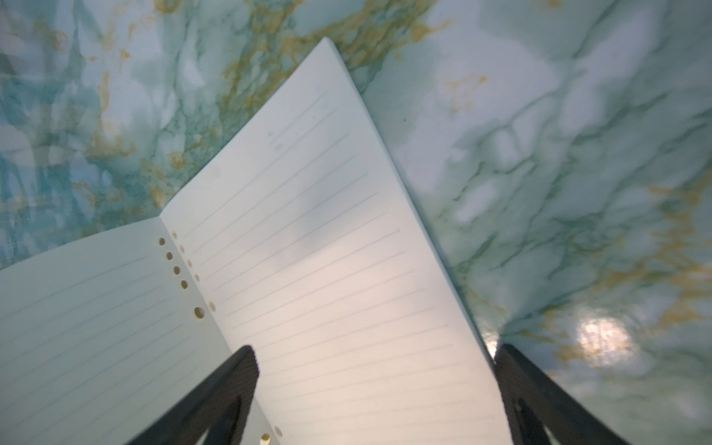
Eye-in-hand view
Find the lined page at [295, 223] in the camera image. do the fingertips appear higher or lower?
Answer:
Lower.
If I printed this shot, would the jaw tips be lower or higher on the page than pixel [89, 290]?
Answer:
Lower.
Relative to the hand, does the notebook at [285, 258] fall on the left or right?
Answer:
left
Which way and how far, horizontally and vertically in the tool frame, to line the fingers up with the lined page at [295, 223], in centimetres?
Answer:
left: 3.5 and up: 3.3
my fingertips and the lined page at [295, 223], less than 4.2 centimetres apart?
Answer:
No.
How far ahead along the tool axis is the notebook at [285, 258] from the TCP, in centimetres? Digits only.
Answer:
4.1
